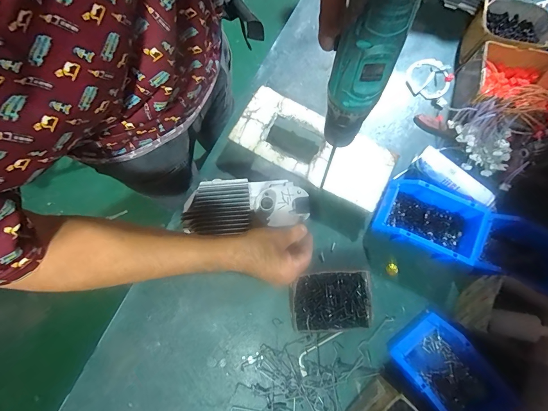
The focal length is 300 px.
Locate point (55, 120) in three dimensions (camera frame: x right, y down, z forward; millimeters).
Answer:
(-160, -62, 222)

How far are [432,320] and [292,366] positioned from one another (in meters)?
0.28

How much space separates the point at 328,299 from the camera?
538mm

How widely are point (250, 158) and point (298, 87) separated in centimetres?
20.8

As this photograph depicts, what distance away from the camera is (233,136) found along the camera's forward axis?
62.6cm

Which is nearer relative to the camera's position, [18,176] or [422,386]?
[18,176]

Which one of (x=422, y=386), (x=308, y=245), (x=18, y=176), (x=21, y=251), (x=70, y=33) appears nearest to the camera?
(x=70, y=33)

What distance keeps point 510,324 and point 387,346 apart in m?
0.23

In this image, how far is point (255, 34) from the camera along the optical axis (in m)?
0.54

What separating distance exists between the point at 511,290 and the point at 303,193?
43.2 centimetres

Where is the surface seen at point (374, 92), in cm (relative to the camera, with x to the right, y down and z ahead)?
(9.0, -10.1, 27.1)

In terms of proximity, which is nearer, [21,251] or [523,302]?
[21,251]

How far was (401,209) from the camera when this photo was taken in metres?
0.64

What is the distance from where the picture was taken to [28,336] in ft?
4.31

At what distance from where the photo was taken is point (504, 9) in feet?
2.25

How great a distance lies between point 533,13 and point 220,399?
1.05 metres

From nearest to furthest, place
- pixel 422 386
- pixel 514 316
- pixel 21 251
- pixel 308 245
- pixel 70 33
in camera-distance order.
pixel 70 33 → pixel 21 251 → pixel 308 245 → pixel 422 386 → pixel 514 316

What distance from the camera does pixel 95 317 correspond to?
140.3 centimetres

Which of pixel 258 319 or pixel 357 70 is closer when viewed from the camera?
pixel 357 70

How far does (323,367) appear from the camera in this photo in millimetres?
576

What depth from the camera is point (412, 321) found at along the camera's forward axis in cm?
59.7

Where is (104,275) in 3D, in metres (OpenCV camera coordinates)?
(-0.188, 0.078, 0.338)

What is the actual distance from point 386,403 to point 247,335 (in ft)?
0.87
